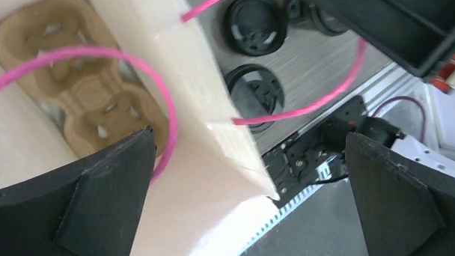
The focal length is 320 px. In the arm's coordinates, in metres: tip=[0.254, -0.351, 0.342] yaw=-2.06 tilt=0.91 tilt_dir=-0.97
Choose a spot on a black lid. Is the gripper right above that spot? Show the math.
Black lid: at (254, 17)
Where the gripper would land: (131, 91)
Gap right in the picture: about 0.175 m
Gap up in the picture: about 0.102 m
Picture right, in the arm's axes = (cos(yaw), sin(yaw)) = (cos(-2.06), sin(-2.06)) = (-0.470, -0.883)
Picture up, in the arm's axes = (-sin(yaw), cos(yaw)) = (0.883, -0.470)
Move = gap right * picture right + gap up * picture up = 0.175 * (-0.470, -0.883) + 0.102 * (0.883, -0.470) = (0.008, -0.202) m
Goal = tip + move = (0.254, -0.351) + (0.008, -0.202) = (0.262, -0.553) m
Length of the move = sqrt(0.008^2 + (-0.202)^2) = 0.202 m
Lined up (within 0.02 m)? 0.202 >= 0.02, so no
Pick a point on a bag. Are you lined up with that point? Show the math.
Bag: at (205, 218)
Where the gripper would land: (131, 91)
Gap right in the picture: about 0.015 m
Gap up in the picture: about -0.083 m
Picture right, in the arm's axes = (cos(yaw), sin(yaw)) = (cos(-2.06), sin(-2.06)) = (-0.470, -0.883)
Picture up, in the arm's axes = (-sin(yaw), cos(yaw)) = (0.883, -0.470)
Move = gap right * picture right + gap up * picture up = 0.015 * (-0.470, -0.883) + (-0.083) * (0.883, -0.470) = (-0.080, 0.026) m
Goal = tip + move = (0.254, -0.351) + (-0.080, 0.026) = (0.174, -0.325) m
Length of the move = sqrt((-0.080)^2 + 0.026^2) = 0.084 m
Lined up (within 0.02 m)? 0.084 >= 0.02, so no
